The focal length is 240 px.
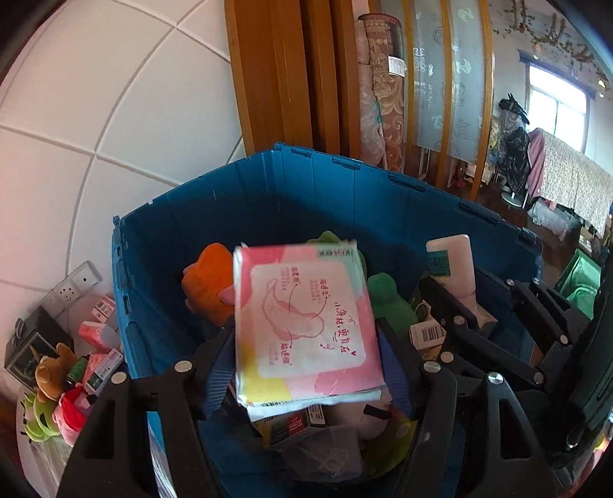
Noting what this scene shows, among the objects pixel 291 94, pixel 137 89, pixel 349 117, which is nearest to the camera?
pixel 137 89

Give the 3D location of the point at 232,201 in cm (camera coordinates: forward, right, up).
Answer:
(48.5, -15.7, 12.4)

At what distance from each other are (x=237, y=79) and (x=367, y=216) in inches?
20.03

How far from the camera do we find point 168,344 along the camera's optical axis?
19.5 cm

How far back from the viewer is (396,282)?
1.315ft

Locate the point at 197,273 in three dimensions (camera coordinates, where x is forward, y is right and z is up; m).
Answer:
(0.312, -0.154, -0.021)

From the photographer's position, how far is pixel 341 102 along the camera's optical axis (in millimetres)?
711

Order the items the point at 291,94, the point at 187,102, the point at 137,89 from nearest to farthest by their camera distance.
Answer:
1. the point at 137,89
2. the point at 187,102
3. the point at 291,94

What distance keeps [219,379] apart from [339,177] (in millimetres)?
383

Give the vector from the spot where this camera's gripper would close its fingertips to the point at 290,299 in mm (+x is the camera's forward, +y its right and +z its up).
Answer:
(-24, -6, 16)

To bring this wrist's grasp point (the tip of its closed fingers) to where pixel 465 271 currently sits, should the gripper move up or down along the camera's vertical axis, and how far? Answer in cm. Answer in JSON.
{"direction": "up", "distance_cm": 2.7}

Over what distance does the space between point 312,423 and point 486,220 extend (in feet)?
0.995

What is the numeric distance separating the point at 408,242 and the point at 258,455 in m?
0.349

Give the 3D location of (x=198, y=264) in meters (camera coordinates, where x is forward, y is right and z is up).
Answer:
(0.317, -0.155, -0.009)

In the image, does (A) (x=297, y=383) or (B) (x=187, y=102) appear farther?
(B) (x=187, y=102)

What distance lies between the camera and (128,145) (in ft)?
1.410

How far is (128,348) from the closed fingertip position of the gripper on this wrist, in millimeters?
140

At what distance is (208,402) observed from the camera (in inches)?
2.42

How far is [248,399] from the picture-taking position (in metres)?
0.086

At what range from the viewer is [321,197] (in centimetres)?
45.3

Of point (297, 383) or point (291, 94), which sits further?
point (291, 94)

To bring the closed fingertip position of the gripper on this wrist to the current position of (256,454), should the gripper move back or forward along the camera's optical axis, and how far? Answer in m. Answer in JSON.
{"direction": "forward", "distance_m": 0.033}

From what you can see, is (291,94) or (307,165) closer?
(307,165)

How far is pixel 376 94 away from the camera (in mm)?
802

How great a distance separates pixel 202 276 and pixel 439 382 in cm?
31.3

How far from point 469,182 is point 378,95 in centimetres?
233.0

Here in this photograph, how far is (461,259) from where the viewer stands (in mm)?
133
